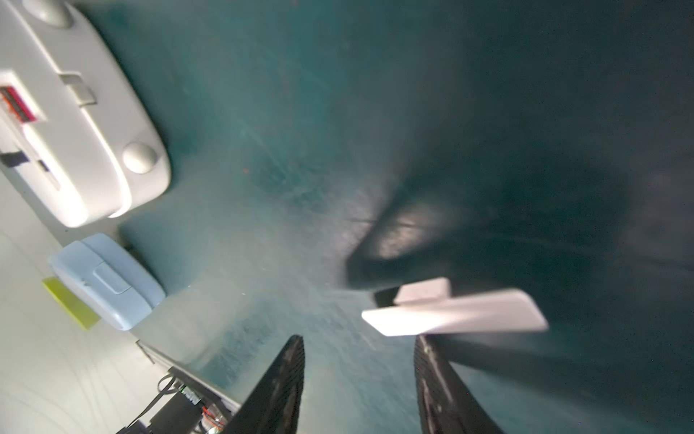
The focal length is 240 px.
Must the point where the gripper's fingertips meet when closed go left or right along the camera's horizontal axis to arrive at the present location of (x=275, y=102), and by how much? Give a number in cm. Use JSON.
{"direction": "left", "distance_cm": 2.6}

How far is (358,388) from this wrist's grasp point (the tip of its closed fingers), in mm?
65

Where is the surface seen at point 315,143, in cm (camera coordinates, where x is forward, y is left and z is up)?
(8.1, 1.2, 2.2)

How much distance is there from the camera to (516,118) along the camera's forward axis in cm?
5.3

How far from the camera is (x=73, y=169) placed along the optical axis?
0.10 m

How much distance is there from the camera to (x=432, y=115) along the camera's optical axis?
60mm

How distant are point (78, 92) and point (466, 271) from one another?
160mm

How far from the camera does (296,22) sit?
6.7 centimetres

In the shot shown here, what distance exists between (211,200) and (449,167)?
0.391 ft

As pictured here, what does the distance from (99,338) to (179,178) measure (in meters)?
0.67

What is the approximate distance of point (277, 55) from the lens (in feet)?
0.24

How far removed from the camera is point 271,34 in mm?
72

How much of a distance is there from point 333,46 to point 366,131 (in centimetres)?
2.2

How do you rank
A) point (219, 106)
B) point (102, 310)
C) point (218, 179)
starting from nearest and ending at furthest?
point (219, 106) → point (218, 179) → point (102, 310)

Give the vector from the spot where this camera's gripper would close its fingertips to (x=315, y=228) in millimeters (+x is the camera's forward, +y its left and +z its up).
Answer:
(4, 15, 45)

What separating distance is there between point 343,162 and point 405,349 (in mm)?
80

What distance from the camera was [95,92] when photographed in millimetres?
102

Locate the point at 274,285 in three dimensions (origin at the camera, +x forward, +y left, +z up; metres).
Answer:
(0.136, 0.043, -0.038)

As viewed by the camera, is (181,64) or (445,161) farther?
(181,64)

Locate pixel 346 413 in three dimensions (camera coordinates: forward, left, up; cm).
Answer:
(16.6, 0.4, -12.7)

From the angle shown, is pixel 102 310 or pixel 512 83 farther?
pixel 102 310

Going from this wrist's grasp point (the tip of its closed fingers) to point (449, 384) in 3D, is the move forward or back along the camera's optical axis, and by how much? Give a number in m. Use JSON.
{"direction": "back", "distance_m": 0.028}

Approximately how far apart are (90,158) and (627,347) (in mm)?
191

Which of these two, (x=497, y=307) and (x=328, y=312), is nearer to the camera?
(x=497, y=307)

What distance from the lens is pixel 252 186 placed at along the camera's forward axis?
0.11 metres

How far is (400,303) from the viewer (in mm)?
92

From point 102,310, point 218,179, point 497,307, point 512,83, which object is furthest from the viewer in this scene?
point 102,310
